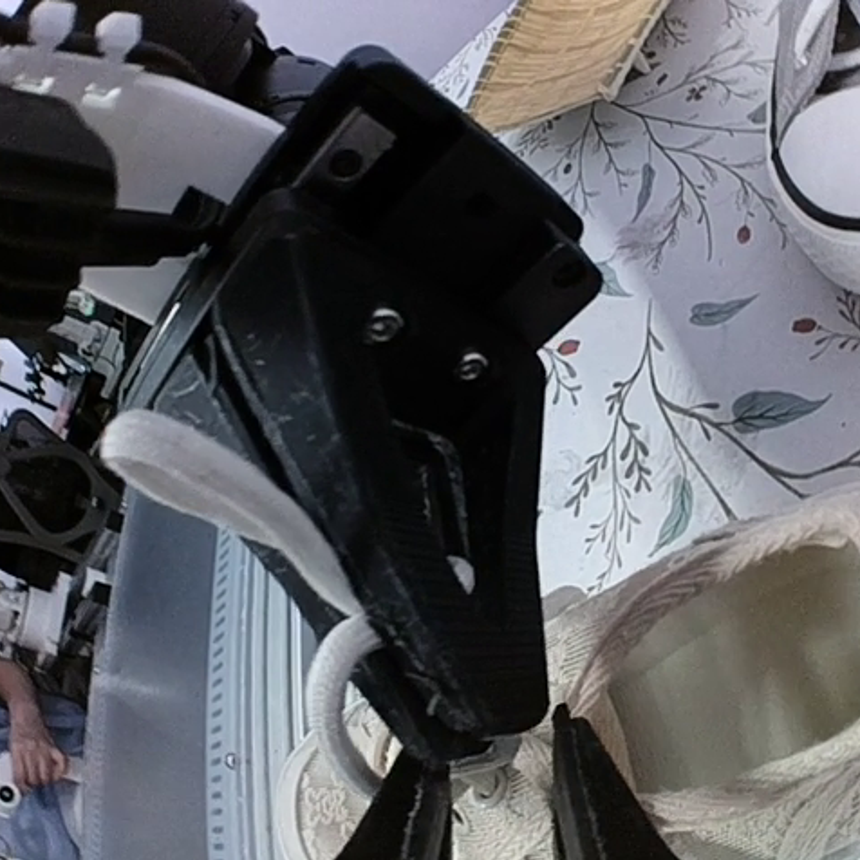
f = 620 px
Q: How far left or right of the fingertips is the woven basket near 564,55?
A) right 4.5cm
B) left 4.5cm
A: A
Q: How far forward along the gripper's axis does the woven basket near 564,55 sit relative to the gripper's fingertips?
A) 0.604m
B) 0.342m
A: B
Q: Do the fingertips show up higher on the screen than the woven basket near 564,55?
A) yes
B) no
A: B
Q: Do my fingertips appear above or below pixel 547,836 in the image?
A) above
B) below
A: A
